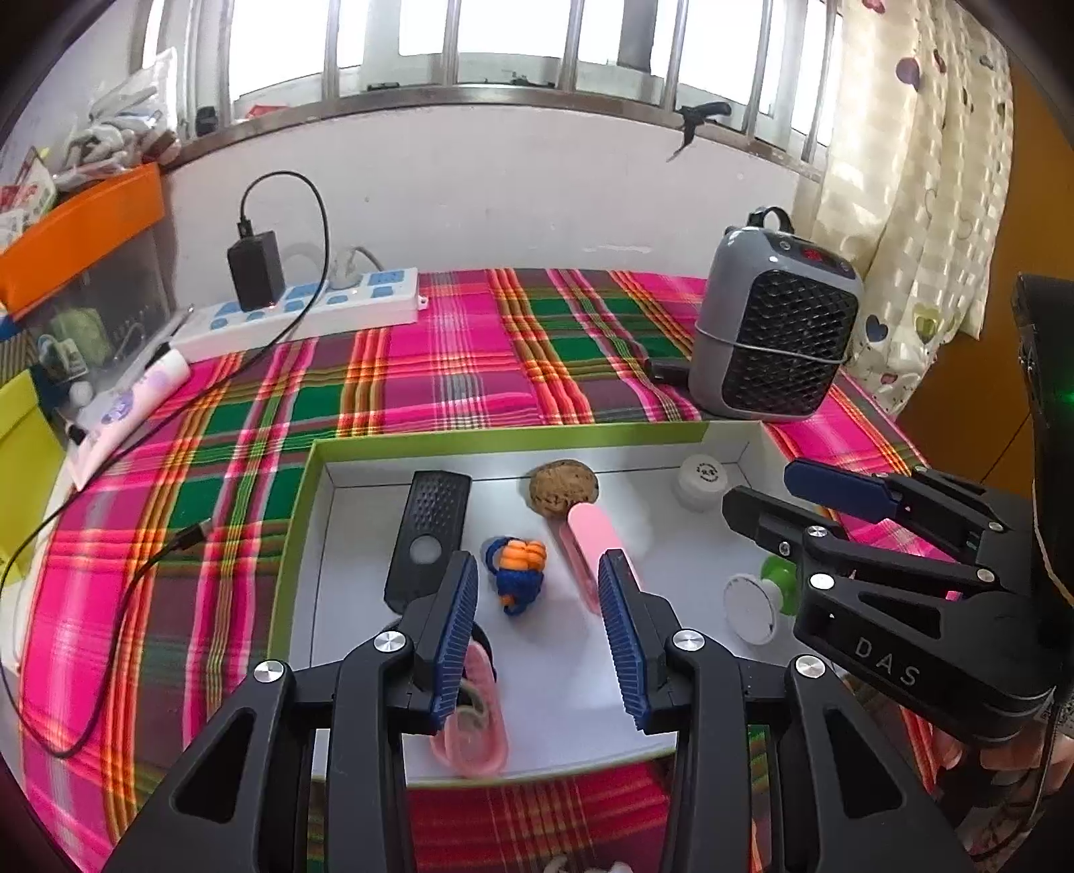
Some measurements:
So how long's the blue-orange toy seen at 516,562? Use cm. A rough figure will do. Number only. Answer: 3
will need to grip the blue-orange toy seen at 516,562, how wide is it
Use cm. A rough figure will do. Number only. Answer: 2
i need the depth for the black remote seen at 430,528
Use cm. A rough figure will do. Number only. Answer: 16
